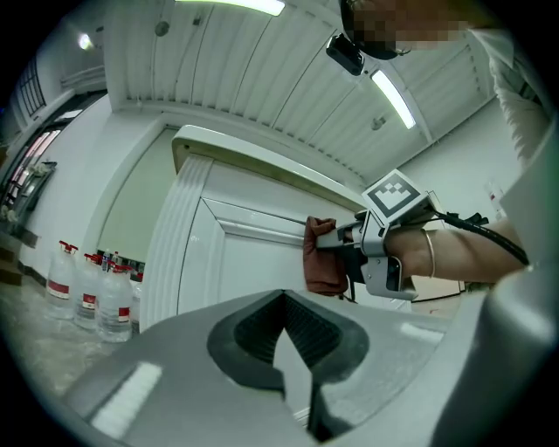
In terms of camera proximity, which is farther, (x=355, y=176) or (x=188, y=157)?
(x=355, y=176)

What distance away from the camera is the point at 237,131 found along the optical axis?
1805 millimetres

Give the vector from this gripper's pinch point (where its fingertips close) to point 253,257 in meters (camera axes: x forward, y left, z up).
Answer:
(0.096, 0.050, -0.001)

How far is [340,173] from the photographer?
2.58 m

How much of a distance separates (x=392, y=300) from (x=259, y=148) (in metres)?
0.65

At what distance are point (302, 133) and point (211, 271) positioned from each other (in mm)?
2600

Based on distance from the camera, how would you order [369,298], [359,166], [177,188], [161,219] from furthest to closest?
[359,166] > [369,298] > [177,188] > [161,219]

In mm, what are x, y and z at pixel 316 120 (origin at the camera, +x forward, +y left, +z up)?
(1816, -609, 1747)

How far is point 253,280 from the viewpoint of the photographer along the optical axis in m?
0.19

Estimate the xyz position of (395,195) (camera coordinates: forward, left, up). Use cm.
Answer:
(13.2, -14.5, 3.7)

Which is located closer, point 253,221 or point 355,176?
point 253,221

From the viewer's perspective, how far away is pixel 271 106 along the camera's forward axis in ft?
5.38

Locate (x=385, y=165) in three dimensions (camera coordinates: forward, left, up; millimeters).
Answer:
(2451, -2475, 1390)

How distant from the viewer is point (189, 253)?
156 mm

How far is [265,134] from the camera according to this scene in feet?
6.22

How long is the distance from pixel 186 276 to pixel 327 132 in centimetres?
271.1

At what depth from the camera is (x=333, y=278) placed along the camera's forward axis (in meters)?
0.21

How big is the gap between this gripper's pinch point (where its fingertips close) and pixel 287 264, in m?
0.12

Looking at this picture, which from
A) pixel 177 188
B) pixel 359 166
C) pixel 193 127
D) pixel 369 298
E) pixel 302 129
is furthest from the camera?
pixel 359 166

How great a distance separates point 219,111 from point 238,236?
2.53 meters

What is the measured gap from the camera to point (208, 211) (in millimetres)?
190

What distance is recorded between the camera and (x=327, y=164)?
241.5 cm

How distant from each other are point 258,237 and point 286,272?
79 mm

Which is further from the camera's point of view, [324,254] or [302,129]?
[302,129]

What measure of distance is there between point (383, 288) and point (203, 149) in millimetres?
357

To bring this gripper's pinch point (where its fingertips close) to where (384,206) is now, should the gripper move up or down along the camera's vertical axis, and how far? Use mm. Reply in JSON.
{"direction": "up", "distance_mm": 76}

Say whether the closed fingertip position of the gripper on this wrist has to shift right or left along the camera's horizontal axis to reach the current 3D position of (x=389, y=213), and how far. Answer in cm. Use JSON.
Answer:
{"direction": "right", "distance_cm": 12.2}
